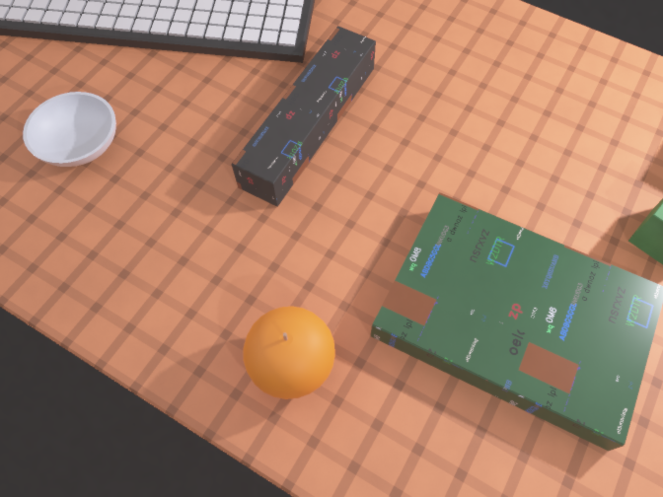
Can you measure the book at [524, 319] to the spot at pixel [280, 60]? Answer: 36 cm
Can you measure the bowl at [70, 129] to the box at [304, 116]? Answer: 23 cm
Can you measure the spot at pixel [559, 331] to the spot at pixel [44, 2]? Answer: 60 cm
Can you measure the spot at pixel [404, 205] to the spot at pixel [539, 256]? Answer: 13 cm
Can you measure the spot at pixel [424, 248] to the spot at pixel [70, 332]? Answer: 29 cm
What's the camera's distance to the book at [524, 319]? Answer: 44 cm
Find the depth of the spot at pixel [539, 256]. Answer: 46 cm
Give me the depth of the spot at pixel [404, 205]. Answer: 52 cm
